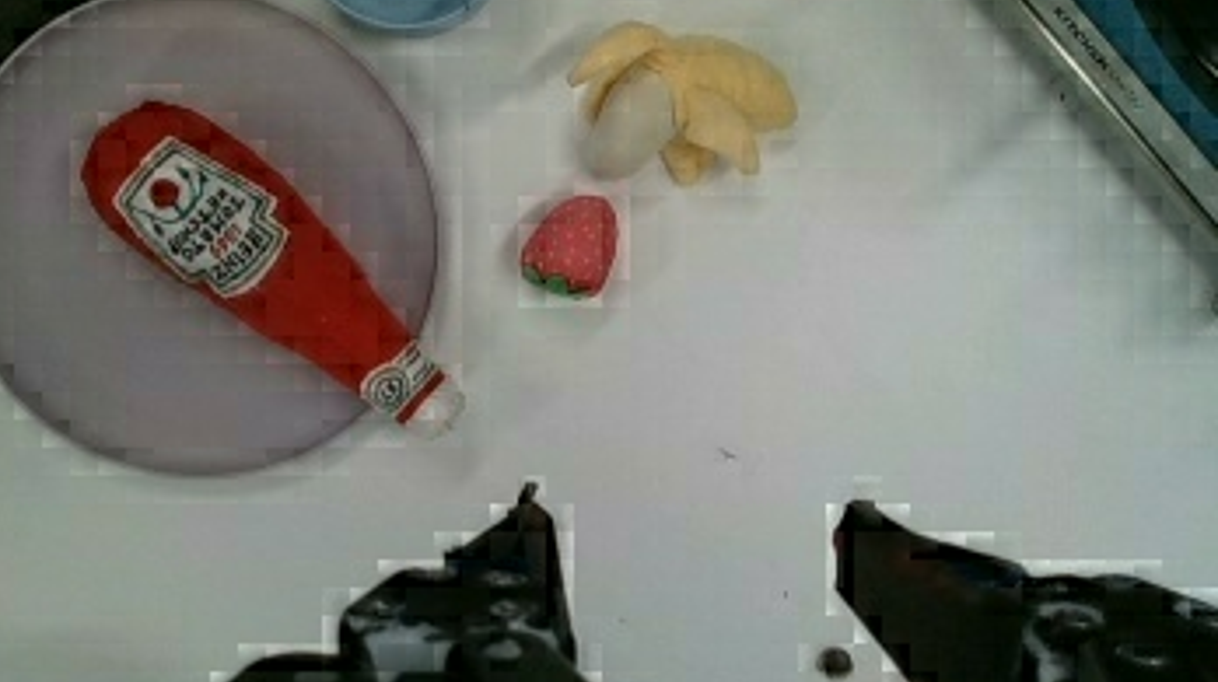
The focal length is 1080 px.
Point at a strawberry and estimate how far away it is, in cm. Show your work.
Position in the image: (572, 246)
Opposite edges: (552, 287), (598, 196)
Size in pixels = √((598 - 552)² + (287 - 196)²) = 102 px
Real size ≈ 5.2 cm
Distance from the camera = focal length · real size / size in pixels = 1080 · 5.2 / 102 = 55.1 cm
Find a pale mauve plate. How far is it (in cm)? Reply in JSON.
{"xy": [64, 347], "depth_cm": 54.9}
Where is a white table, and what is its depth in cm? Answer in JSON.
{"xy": [712, 347], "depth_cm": 57.1}
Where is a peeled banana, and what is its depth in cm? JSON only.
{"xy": [687, 103], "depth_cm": 54.8}
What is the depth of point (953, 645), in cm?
14.3
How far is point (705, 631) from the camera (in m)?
0.565
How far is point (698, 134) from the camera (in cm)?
55.1
